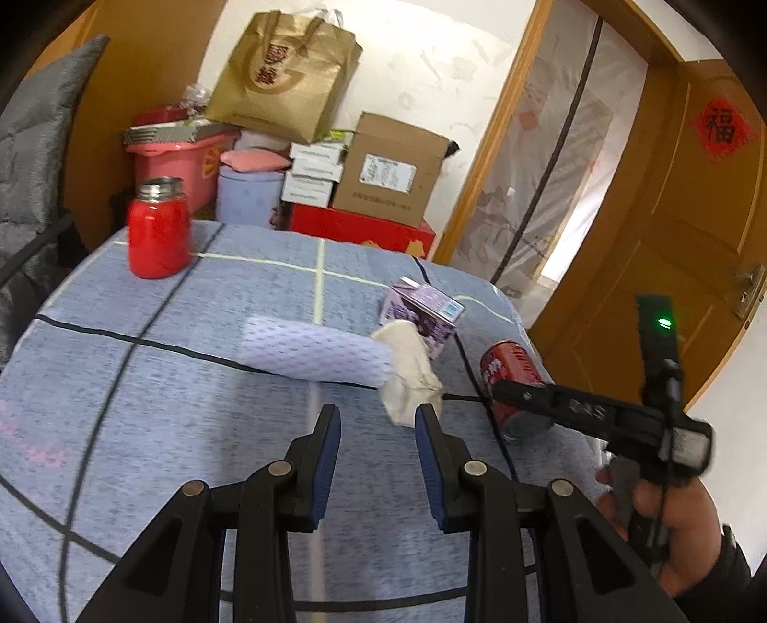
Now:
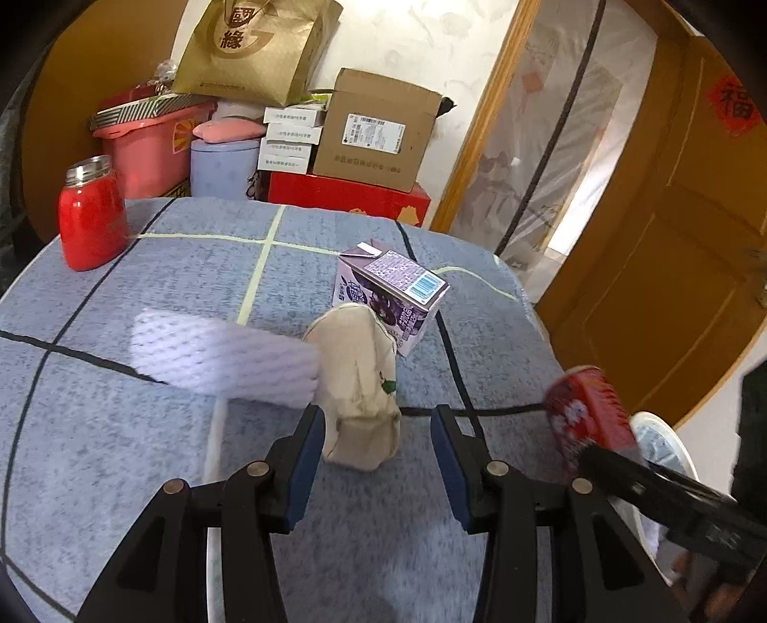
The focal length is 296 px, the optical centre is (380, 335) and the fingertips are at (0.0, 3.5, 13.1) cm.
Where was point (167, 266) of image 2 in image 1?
[238, 283]
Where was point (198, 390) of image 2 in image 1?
[296, 376]
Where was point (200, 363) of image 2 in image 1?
[305, 356]
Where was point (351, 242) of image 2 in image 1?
[384, 274]
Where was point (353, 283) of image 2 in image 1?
[400, 307]
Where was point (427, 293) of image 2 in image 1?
[453, 314]
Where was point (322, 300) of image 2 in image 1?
[370, 318]
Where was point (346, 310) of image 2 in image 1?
[399, 325]
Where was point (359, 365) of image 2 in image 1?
[416, 359]
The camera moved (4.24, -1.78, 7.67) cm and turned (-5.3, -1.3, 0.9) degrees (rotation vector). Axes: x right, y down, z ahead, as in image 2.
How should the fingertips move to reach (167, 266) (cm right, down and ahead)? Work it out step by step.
In image 1: (238, 283)
Lens distortion: too large to triangulate
Depth ≈ 20.4 cm
Right of the camera ≈ -18.6 cm
Down from the camera ≈ -6.0 cm
Offset = (right, down, depth) - fingertips = (-18.6, -6.0, 20.4) - (0.0, 3.5, 13.1) = (-18.6, -9.5, 7.3) cm
Would the fingertips close on that exact spot? no
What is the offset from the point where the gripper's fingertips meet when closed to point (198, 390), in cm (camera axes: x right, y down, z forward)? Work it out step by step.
In image 1: (296, 376)
Lens distortion: too large to triangulate
Depth ≈ 13.8 cm
Right of the camera ≈ -10.0 cm
Down from the camera ≈ 3.0 cm
Offset = (right, down, depth) - fingertips = (-10.0, 3.0, 13.8) - (0.0, 3.5, 13.1) = (-10.0, -0.5, 0.7) cm
Would the fingertips close on that exact spot? no
